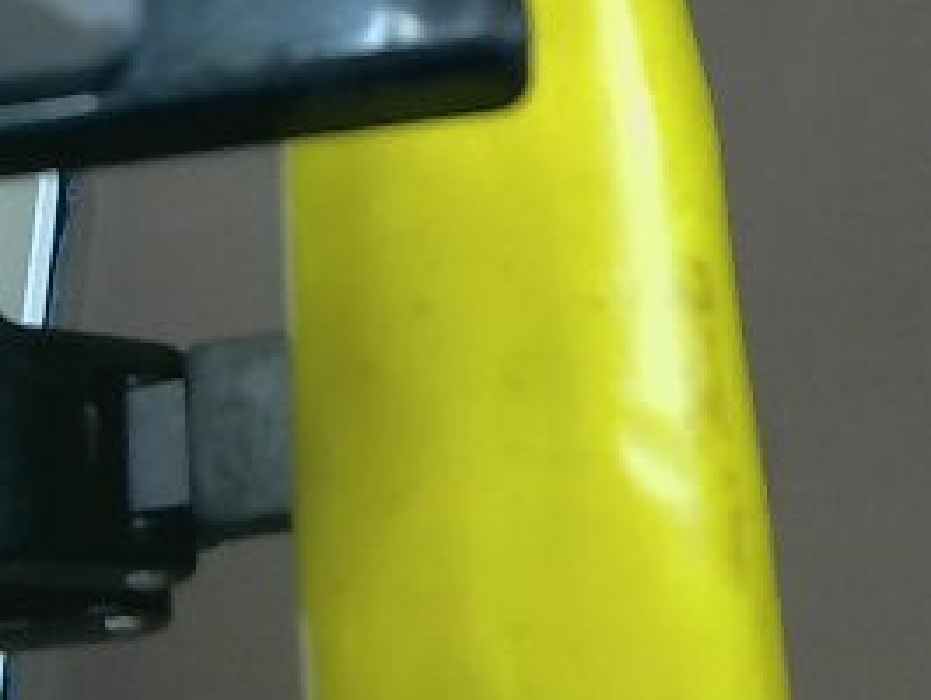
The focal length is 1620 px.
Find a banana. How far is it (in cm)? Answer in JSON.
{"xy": [533, 519], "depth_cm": 12.6}
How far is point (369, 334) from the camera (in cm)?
13.6
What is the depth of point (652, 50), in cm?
13.9
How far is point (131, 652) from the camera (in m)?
0.537
